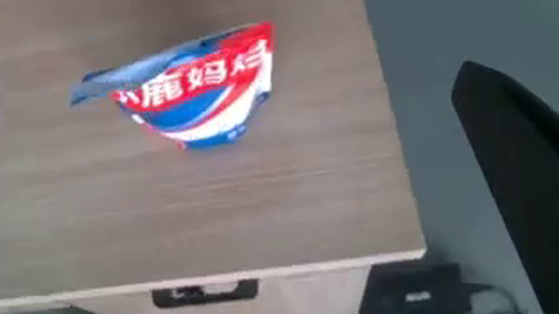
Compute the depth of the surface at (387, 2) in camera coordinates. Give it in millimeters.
1373

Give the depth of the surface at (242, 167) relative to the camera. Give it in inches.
20.8

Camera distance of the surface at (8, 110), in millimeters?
565

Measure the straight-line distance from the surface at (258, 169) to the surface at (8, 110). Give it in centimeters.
26.7

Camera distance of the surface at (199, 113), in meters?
0.481

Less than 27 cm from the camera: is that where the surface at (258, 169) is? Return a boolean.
False

